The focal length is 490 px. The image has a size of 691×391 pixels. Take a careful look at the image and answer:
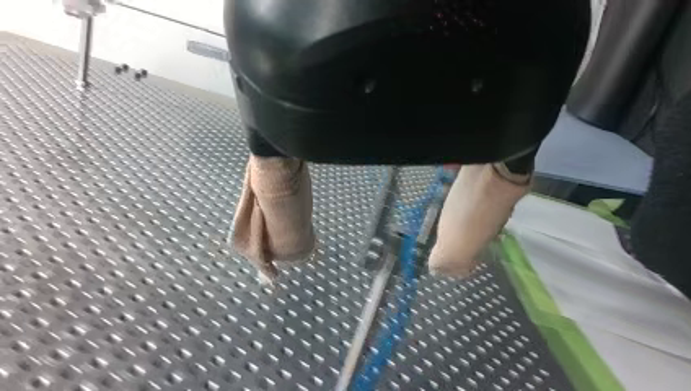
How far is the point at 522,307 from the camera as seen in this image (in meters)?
0.479

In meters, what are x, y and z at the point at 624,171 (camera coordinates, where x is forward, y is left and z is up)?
(1.002, -0.552, 0.079)

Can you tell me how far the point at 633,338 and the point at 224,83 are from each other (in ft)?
3.488

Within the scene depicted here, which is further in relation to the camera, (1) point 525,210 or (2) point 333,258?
(1) point 525,210

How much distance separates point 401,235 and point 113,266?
223 mm

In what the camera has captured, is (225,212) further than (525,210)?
No

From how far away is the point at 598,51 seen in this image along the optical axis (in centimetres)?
129.2

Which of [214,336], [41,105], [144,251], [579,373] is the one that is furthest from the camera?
[41,105]

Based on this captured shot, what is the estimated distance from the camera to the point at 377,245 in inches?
8.99

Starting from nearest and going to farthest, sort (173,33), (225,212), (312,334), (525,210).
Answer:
(312,334) < (225,212) < (525,210) < (173,33)

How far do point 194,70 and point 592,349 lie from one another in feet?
3.645

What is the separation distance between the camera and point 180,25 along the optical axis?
3.952ft

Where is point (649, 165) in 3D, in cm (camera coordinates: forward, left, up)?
(108.5, -65.1, 9.9)

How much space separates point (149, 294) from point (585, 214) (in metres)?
0.786

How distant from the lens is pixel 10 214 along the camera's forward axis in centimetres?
36.5

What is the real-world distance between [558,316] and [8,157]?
527mm

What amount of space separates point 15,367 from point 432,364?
25.4 centimetres

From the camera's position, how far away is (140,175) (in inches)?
18.99

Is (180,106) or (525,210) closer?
(180,106)

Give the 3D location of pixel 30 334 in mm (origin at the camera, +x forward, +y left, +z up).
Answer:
(273, 177, -68)

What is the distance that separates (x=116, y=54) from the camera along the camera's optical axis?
1.220m

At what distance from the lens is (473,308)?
0.445m

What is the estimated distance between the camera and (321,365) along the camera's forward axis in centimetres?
32.1
